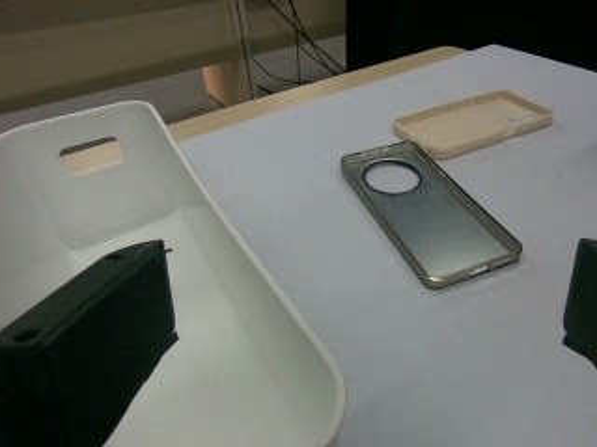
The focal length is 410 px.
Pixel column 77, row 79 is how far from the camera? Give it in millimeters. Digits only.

1514

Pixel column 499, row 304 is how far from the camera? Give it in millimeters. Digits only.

250

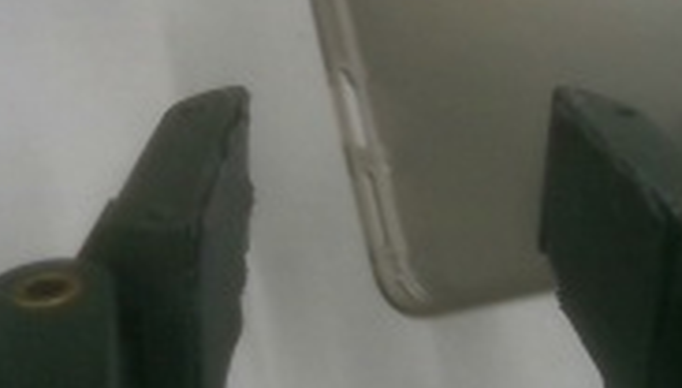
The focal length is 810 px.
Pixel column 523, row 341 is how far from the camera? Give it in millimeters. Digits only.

197

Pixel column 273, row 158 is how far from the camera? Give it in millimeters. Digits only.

204

